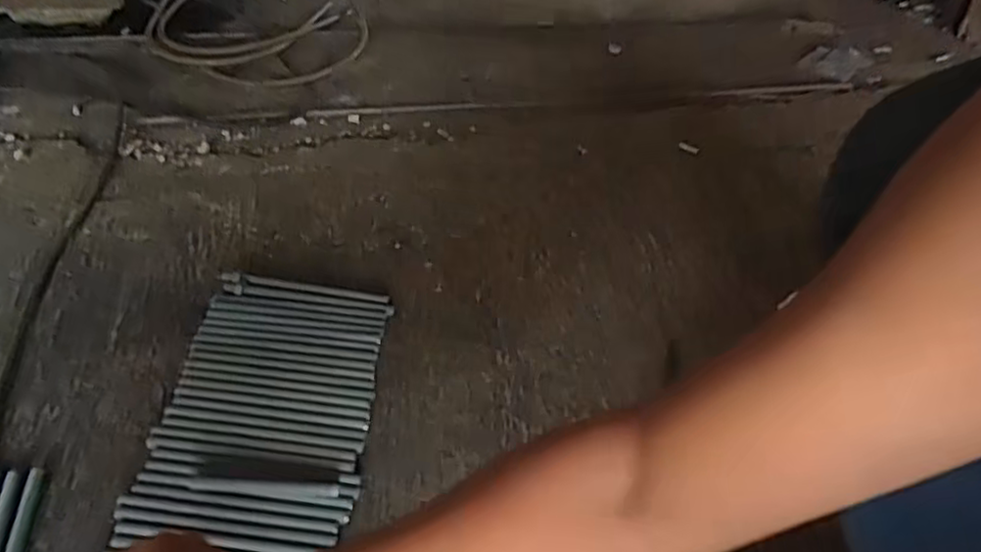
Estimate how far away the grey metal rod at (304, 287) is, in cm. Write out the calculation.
Edges: (218, 277), (390, 298)
Real span ~ 20.1 cm
Span in pixels = sqrt((390 - 218)**2 + (298 - 277)**2) = 173 px
Focal length ~ 690 px
Depth = focal length * real span / span in pixels = 690 * 20.1 / 173 = 80.2 cm
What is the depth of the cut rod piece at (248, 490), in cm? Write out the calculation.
Edges: (138, 480), (359, 495)
Real span ~ 19.9 cm
Span in pixels = sqrt((359 - 138)**2 + (495 - 480)**2) = 222 px
Depth = focal length * real span / span in pixels = 690 * 19.9 / 222 = 61.9 cm
